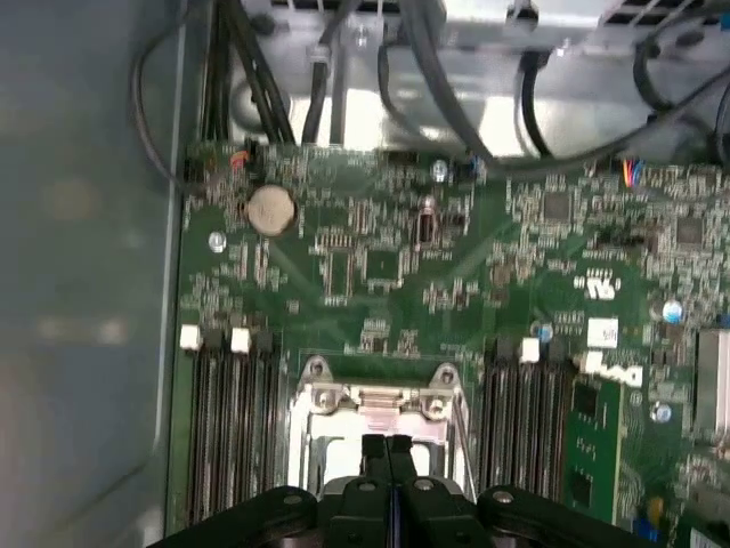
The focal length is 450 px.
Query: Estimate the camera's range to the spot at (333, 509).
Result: It's about 10.8 cm away.
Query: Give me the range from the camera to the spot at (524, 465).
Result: Roughly 19.1 cm from the viewpoint.
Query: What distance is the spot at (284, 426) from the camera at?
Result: Estimated at 19.4 cm.
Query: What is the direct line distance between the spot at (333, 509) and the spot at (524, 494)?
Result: Estimated: 4.6 cm.
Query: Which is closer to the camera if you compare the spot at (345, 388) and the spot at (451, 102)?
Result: The spot at (451, 102) is closer.
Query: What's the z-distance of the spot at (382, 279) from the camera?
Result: Depth: 19.5 cm.
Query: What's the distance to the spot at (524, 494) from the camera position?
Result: The camera is 10.9 cm from the spot at (524, 494).
